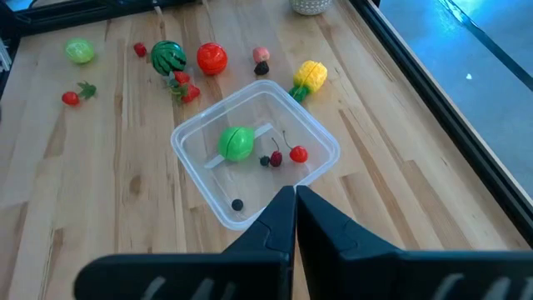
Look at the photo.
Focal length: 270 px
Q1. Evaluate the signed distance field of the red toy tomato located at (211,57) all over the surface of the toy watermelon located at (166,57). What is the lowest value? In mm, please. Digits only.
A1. 22

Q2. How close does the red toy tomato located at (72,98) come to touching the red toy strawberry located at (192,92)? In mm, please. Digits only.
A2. 194

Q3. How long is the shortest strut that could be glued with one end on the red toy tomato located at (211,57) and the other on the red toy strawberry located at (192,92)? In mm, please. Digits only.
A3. 37

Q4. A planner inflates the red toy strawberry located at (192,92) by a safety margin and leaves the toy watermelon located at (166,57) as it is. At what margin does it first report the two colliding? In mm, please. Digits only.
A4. 39

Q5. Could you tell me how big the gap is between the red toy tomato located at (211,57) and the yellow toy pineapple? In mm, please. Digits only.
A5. 126

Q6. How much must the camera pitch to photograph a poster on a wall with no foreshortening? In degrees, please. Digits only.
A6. 60

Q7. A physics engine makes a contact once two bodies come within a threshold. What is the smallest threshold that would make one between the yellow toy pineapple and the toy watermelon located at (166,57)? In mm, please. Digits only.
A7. 194

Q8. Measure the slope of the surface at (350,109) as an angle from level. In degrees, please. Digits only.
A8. 0

